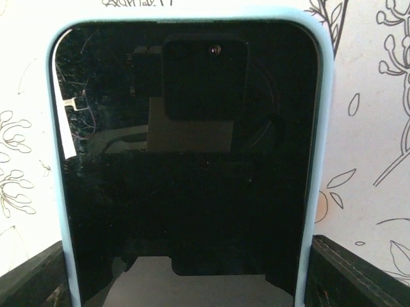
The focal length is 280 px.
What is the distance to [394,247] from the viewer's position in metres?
0.103

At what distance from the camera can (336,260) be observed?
78mm

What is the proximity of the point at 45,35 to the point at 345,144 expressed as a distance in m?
0.096

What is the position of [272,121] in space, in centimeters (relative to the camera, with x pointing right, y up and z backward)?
(1.9, 0.9, -8.0)

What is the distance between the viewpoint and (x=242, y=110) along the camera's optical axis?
0.257 ft

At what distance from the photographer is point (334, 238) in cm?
10.0

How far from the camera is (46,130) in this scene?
0.082 meters

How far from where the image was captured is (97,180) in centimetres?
8.1

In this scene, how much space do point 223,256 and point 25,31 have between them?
9.1cm

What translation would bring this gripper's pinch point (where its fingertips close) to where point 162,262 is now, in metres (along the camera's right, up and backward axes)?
(-0.009, -0.001, 0.005)

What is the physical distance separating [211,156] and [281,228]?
3.2cm

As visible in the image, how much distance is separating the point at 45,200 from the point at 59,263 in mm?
21

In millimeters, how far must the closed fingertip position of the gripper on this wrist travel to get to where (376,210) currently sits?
65

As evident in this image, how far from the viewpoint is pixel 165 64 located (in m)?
0.073

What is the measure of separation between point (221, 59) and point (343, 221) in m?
0.070

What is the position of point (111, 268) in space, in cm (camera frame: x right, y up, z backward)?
(-3.1, -3.8, -8.8)

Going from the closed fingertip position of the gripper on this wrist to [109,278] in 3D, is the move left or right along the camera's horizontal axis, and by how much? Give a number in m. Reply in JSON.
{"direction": "left", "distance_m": 0.027}

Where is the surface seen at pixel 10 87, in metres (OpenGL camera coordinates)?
(-0.058, 0.020, -0.077)

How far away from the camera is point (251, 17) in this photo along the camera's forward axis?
0.229 ft

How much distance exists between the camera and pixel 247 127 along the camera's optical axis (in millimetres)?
80

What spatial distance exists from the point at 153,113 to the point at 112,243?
4.4 centimetres
